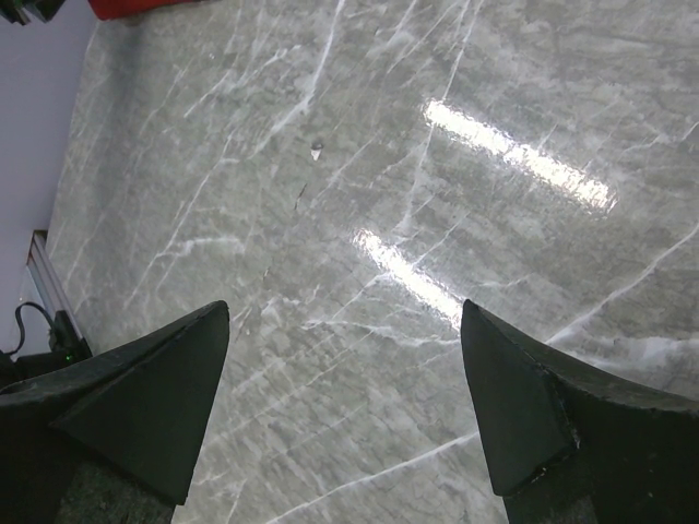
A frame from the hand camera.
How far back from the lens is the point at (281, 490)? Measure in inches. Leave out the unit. 13.2
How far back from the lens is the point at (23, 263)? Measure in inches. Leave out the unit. 30.3
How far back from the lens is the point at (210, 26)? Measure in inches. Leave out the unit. 15.8
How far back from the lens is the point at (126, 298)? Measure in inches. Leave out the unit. 20.2
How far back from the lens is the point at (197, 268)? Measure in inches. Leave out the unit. 16.2
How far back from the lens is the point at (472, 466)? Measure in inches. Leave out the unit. 9.2
